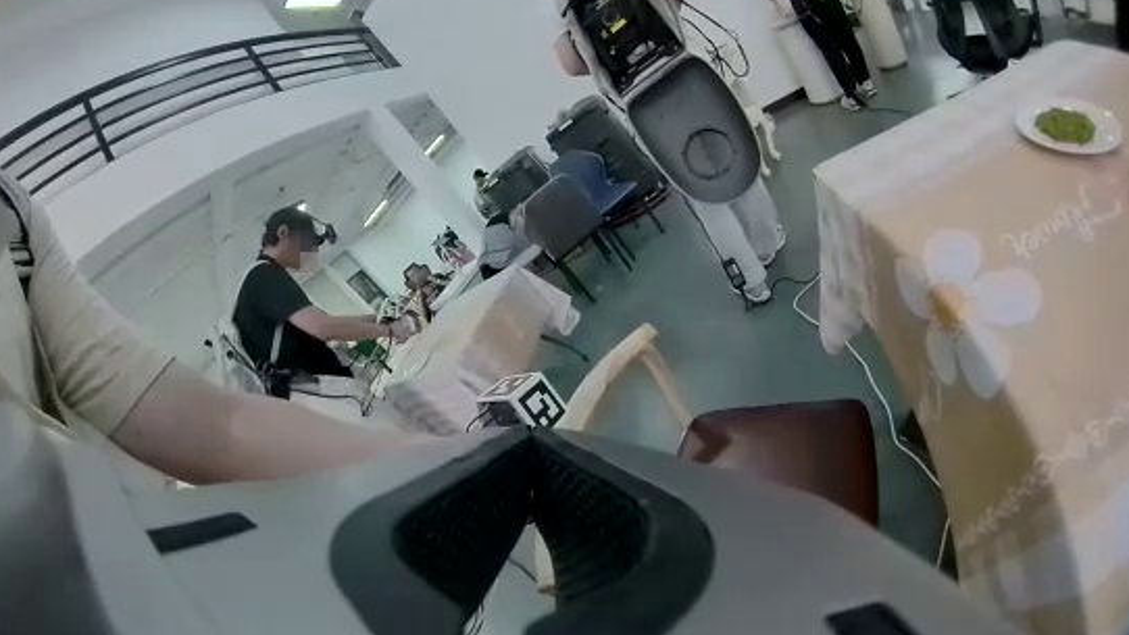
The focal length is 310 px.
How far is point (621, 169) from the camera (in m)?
2.404
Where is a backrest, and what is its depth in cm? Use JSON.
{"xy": [559, 215], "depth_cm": 168.0}
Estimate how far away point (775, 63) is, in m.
2.003
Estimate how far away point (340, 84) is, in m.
2.438
